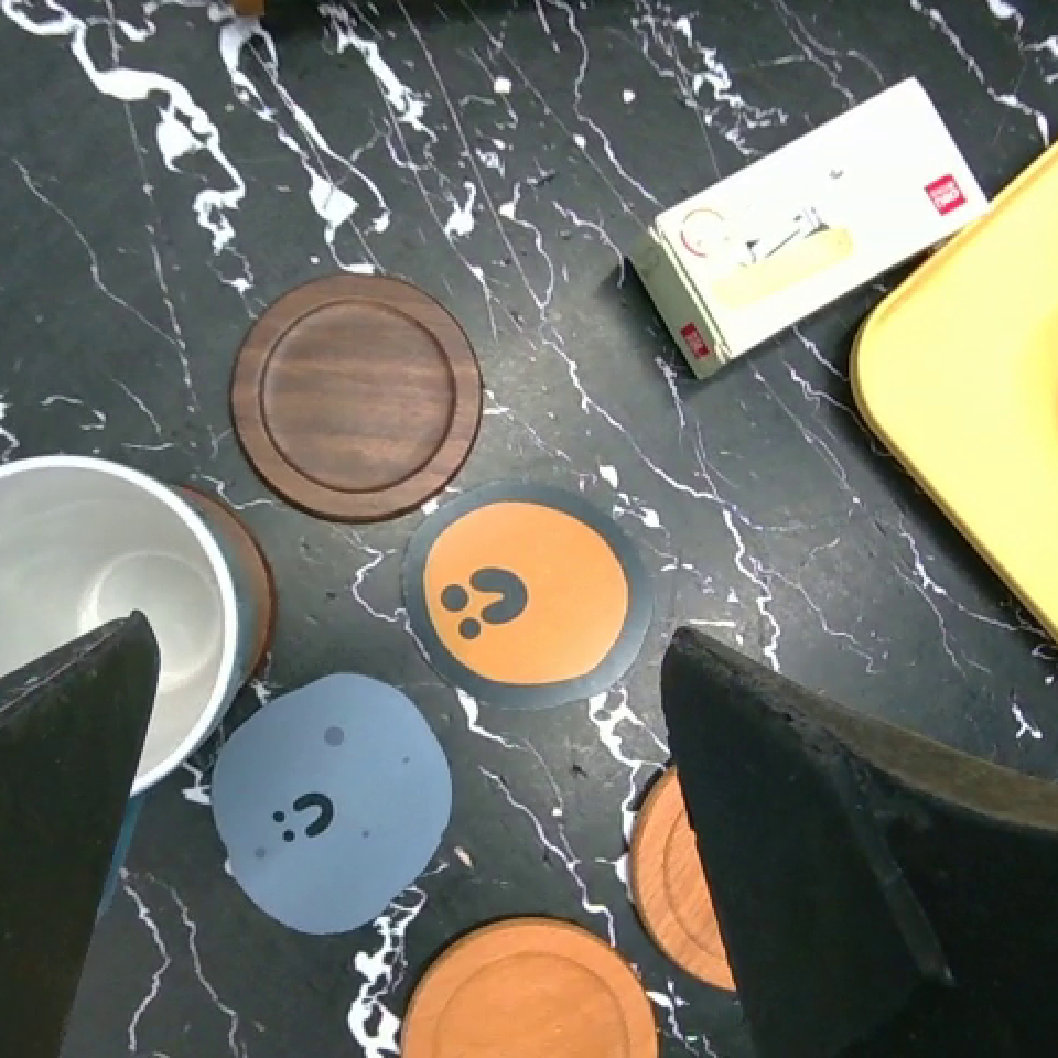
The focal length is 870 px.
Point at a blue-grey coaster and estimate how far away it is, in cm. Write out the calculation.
Pixel: (329, 794)
Endpoints: (238, 883), (423, 721)
Span in pixels = sqrt((423 - 238)^2 + (883 - 721)^2) = 246 px
Real span: about 8.5 cm
Depth = focal length * real span / span in pixels = 870 * 8.5 / 246 = 30.1 cm
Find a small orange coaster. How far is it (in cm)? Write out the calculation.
Pixel: (525, 986)
Endpoints: (417, 987), (642, 987)
Span in pixels = 642 - 417 = 225 px
Real span: about 7.9 cm
Depth = focal length * real span / span in pixels = 870 * 7.9 / 225 = 30.5 cm
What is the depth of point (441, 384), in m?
0.310
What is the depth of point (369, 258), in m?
0.317
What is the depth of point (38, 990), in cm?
10.6
